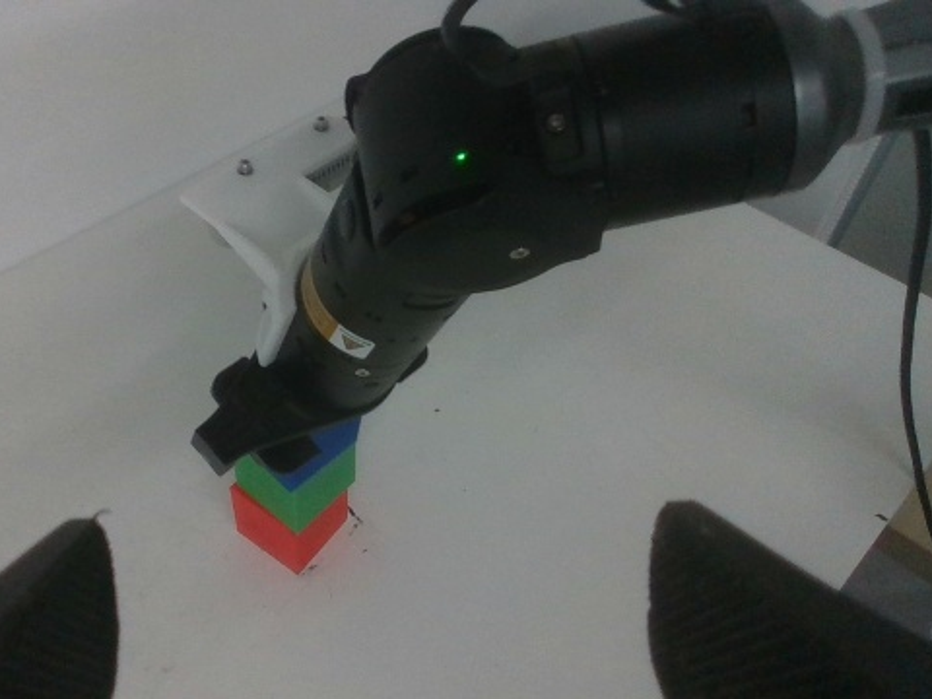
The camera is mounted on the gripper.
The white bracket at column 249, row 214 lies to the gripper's left.
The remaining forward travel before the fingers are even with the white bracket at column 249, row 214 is 249 millimeters.
